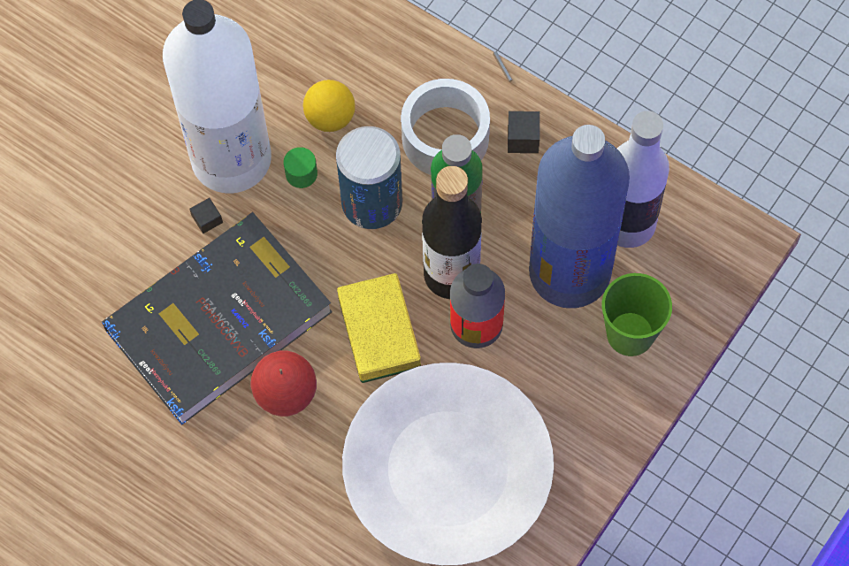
Q: Camera-to-plate located at (x=447, y=463) range? Tell me briefly.
A: Its depth is about 2.06 m.
Q: Where along the depth axis is the ball located at (x=329, y=105), counting from the camera? Tell me briefly.
A: The camera is 2.16 m from the ball located at (x=329, y=105).
Q: Please determine how far apart the cube located at (x=523, y=132) and the point at (x=220, y=282) are. Tell me briefly.
A: I get 0.36 m.
Q: Checking: how far is the cube located at (x=523, y=132) from my camera right now? Tell me briefly.
A: I'd say 2.17 m.
Q: How far does the bottle located at (x=217, y=99) lie from the point of view of this shot? Tell me briefly.
A: Estimated at 1.98 m.
Q: Pick the farther one: the point at (x=822, y=511) or the point at (x=521, y=478). Tell me briefly.
A: Looks like the point at (x=822, y=511).
Q: In three-dimensional space, how far apart are the ball located at (x=329, y=105) and the point at (x=551, y=478)? Tell me briefly.
A: Estimated: 0.47 m.
Q: Camera-to-point at (x=491, y=551) range? Tell me briefly.
A: It's about 2.00 m away.
